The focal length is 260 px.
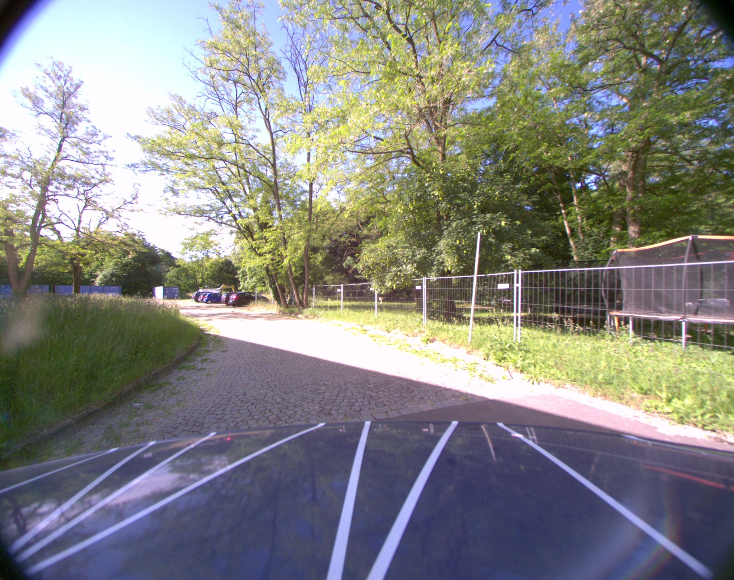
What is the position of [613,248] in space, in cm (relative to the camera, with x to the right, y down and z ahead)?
(1286, -232, 1351)

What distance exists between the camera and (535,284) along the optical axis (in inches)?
375

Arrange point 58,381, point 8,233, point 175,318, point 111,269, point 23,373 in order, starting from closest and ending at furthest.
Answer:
point 58,381 < point 23,373 < point 175,318 < point 8,233 < point 111,269

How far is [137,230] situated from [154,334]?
30.5m

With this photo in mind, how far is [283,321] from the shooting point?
14795mm

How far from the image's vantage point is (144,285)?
194 ft

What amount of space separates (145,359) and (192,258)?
235 ft

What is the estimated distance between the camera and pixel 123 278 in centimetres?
5382

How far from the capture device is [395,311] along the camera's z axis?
20.0 m

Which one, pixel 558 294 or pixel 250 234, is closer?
pixel 558 294

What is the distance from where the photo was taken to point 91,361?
433cm

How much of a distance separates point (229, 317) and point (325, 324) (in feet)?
28.0

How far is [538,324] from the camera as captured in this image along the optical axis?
1134cm

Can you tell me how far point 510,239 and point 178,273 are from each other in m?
75.0

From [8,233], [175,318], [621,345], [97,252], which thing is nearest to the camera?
[621,345]

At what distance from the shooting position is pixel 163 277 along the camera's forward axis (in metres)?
61.4

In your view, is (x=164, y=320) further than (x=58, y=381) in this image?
Yes

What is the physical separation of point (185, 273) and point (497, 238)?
75890 millimetres

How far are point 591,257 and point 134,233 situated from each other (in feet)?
116

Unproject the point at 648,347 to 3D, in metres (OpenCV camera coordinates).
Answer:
(7.36, 1.44, 6.77)

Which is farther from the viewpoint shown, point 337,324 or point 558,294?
point 337,324

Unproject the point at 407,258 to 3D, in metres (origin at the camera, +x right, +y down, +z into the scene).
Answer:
(1.32, -1.18, 8.79)

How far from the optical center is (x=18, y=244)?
14.3 meters
